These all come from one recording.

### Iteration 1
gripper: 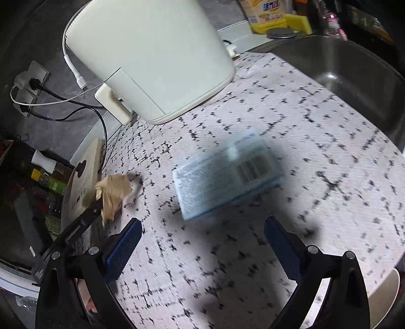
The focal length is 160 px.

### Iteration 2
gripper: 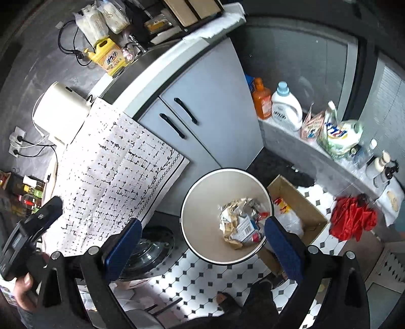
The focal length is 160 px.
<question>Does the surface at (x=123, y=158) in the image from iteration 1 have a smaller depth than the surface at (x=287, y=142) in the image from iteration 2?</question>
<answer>yes</answer>
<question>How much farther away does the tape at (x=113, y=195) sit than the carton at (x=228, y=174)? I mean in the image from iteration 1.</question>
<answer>1.2 inches</answer>
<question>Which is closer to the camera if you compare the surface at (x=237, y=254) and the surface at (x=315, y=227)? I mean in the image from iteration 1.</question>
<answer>the surface at (x=315, y=227)</answer>
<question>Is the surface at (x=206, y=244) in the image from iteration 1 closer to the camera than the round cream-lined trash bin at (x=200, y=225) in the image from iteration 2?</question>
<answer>yes</answer>
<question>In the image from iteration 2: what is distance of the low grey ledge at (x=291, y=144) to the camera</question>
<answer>28.9 inches</answer>
